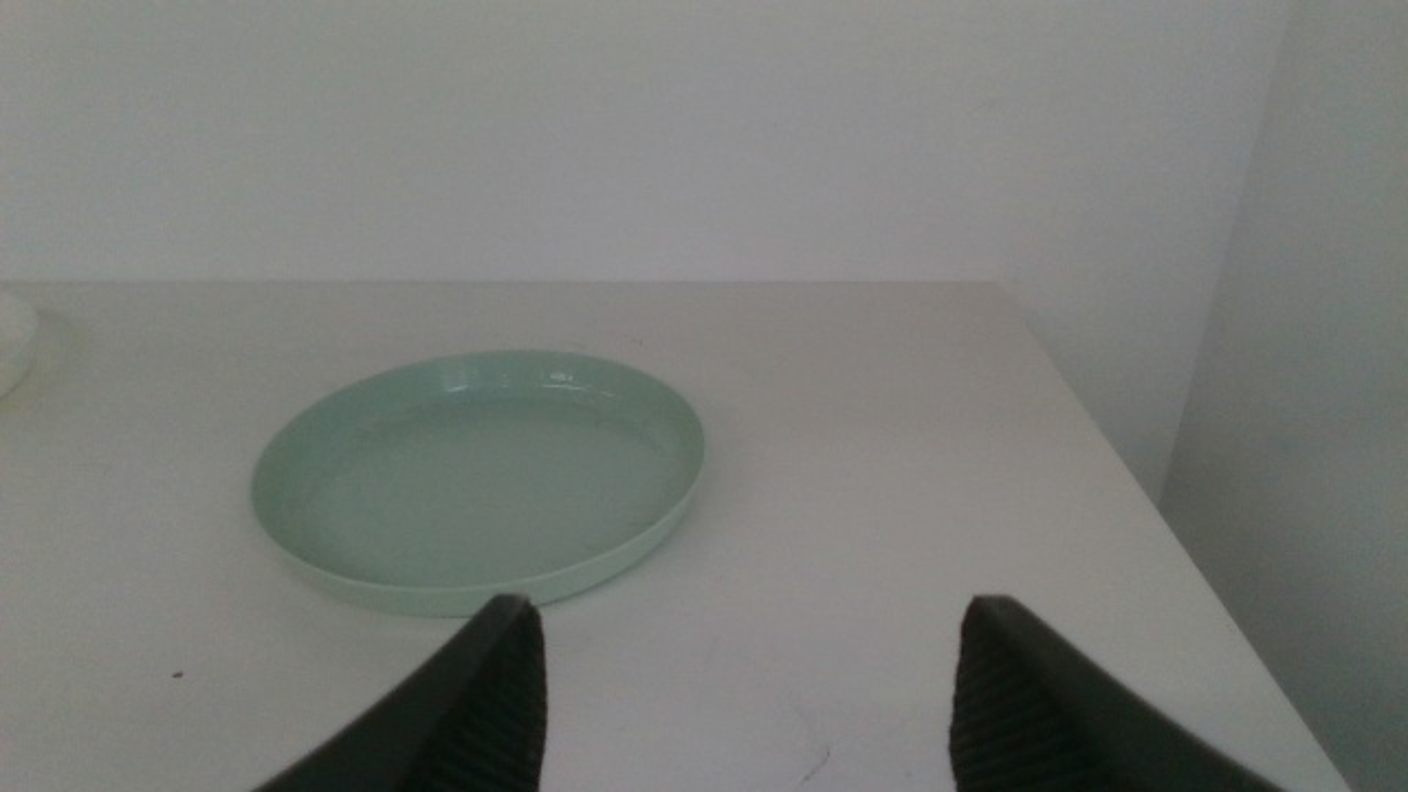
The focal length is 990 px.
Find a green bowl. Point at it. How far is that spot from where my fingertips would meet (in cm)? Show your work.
Where the fingertips would meet: pixel (759, 659), depth: about 11.9 cm
Green bowl: pixel (480, 476), depth: about 44.6 cm
Ahead = object depth - fingertip depth = 44.6 - 11.9 = 32.7 cm
Right of the fingertips: about -10.7 cm
Down from the fingertips: about 0.5 cm
Total distance = sqrt(ahead^2 + right^2 + down^2) = sqrt(32.7^2 + (-10.7)^2 + 0.5^2) = 34.4 cm
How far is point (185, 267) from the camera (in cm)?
64.1
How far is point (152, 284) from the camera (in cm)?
62.8
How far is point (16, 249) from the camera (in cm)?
63.5
